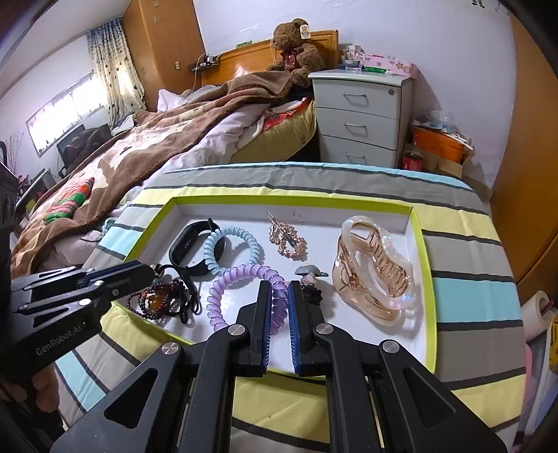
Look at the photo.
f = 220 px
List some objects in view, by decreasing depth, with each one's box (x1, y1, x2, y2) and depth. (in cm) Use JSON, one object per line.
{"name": "grey drawer cabinet", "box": [309, 70, 413, 168], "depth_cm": 74.1}
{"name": "brown blanket", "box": [11, 71, 292, 278], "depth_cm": 63.6}
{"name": "white tray", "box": [129, 198, 436, 373], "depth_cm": 21.6}
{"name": "rose gold hair clip", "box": [267, 212, 307, 259], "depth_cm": 21.3}
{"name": "black fitness band", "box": [169, 218, 225, 276], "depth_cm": 20.8}
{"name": "light blue spiral hair tie", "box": [203, 226, 261, 276], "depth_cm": 18.8}
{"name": "purple spiral hair tie", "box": [206, 264, 287, 335], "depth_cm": 11.9}

